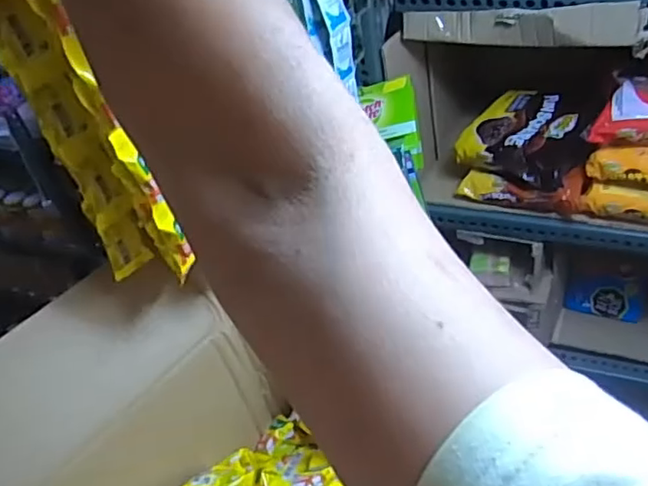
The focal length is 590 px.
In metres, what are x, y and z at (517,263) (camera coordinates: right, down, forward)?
(0.360, 0.038, 1.058)

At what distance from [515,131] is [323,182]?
0.78m

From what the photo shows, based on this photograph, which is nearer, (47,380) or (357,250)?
(357,250)

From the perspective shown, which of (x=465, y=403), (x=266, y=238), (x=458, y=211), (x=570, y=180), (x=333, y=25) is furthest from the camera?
(x=458, y=211)

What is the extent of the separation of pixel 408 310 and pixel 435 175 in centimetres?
93.2

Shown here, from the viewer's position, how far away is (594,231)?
861 millimetres

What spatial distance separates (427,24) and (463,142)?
0.20 metres

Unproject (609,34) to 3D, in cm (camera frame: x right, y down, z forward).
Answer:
(37.4, -27.4, 72.0)

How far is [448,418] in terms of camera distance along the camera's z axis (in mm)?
152

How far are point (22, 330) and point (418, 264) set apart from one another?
462 mm

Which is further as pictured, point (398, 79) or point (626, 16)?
point (398, 79)

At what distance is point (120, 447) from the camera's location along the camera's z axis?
580 mm

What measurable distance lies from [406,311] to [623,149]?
733 mm

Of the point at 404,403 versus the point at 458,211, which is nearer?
the point at 404,403

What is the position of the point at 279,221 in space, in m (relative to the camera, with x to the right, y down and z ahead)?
(-0.013, -0.007, 0.185)

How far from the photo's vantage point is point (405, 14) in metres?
0.83

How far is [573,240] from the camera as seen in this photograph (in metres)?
0.90

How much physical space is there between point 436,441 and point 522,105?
868 mm

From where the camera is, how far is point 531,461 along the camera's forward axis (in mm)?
143

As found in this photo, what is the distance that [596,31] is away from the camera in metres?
0.72

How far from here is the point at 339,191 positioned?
181mm

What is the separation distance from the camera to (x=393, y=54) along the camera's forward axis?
85.8 centimetres

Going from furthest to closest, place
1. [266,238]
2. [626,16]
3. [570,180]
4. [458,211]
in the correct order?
[458,211] → [570,180] → [626,16] → [266,238]
